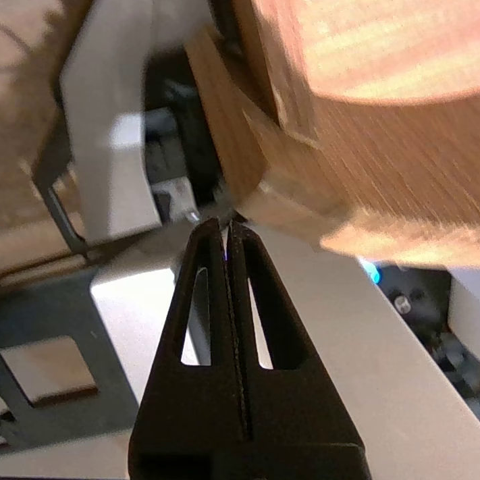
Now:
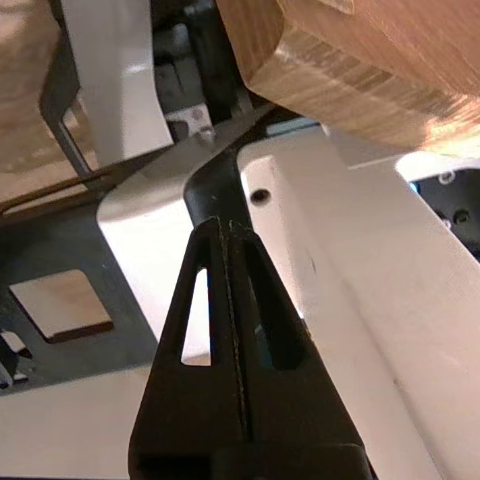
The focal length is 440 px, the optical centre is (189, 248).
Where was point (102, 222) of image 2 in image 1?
[96, 293]
